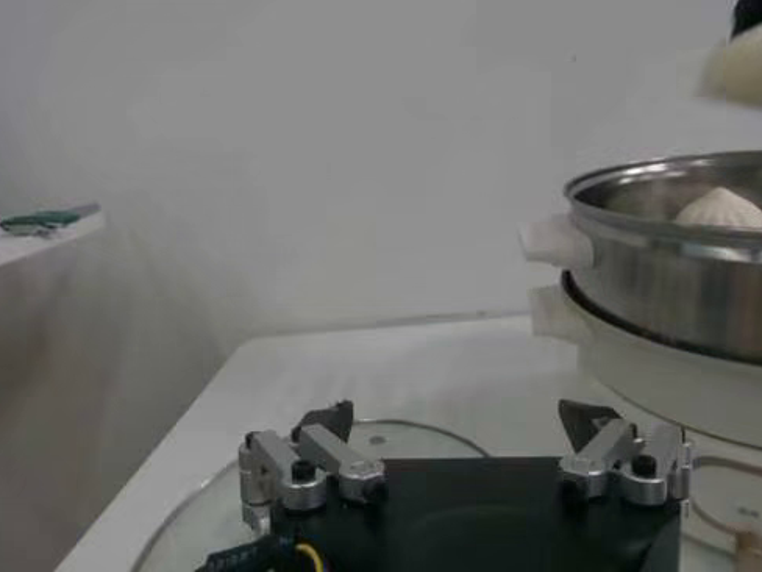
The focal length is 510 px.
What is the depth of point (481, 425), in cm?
49.2
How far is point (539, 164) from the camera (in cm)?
65.0
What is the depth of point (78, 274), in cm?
71.7
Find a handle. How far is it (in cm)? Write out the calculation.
Position in the image: (556, 246)
Edge pixels: (520, 241), (591, 241)
Apparent size = 591 - 520 = 71 px
True size: about 5.0 cm
Depth = focal length * true size / apparent size = 510 * 5.0 / 71 = 35.9 cm
